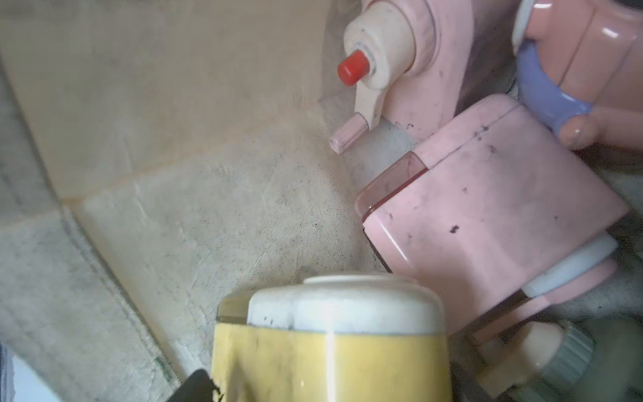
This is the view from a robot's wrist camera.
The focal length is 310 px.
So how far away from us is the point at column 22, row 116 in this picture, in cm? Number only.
6.6

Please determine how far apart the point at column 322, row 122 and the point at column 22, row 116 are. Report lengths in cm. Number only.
12.0

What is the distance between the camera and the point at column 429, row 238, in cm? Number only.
12.9

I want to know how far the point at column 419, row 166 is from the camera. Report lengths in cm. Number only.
14.0

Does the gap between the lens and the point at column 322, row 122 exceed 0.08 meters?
Yes.

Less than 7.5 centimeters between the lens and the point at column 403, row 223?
No.

